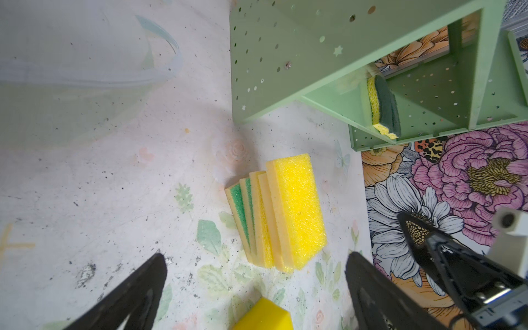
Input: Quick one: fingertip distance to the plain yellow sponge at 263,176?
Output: approx 14.5 centimeters
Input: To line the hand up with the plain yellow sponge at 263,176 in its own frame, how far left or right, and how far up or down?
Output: right by 0.9 centimeters, down by 3.7 centimeters
